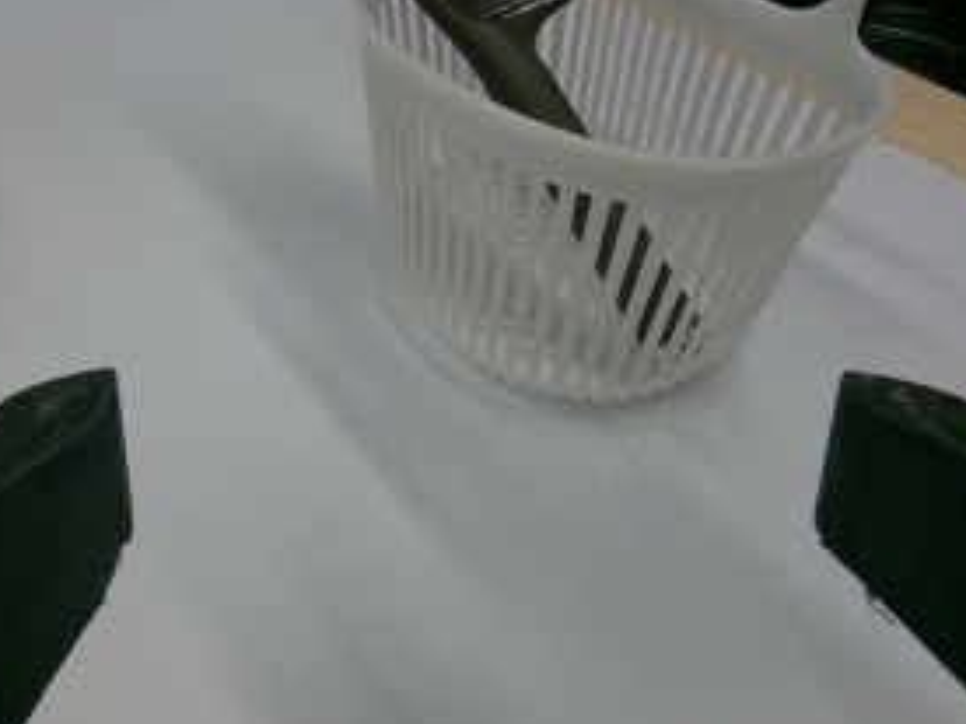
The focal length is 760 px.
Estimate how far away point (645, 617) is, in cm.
18.8
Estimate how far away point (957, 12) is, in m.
1.467
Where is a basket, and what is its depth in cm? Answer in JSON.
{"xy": [726, 85], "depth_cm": 21.5}
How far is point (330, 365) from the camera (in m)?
0.242
